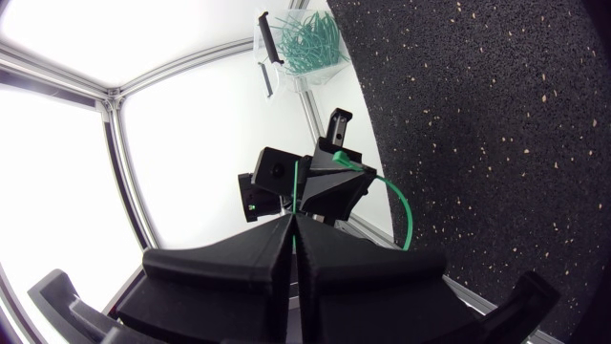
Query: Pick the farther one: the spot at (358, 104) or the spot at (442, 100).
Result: the spot at (358, 104)
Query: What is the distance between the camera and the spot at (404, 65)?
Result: 27.2 cm
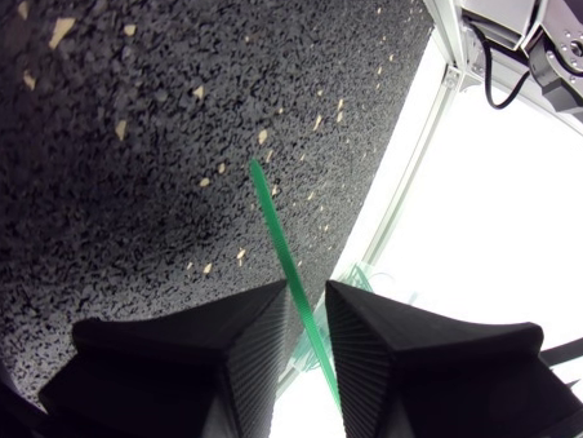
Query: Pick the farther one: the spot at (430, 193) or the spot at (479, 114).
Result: the spot at (430, 193)
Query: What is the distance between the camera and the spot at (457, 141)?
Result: 55.7 cm
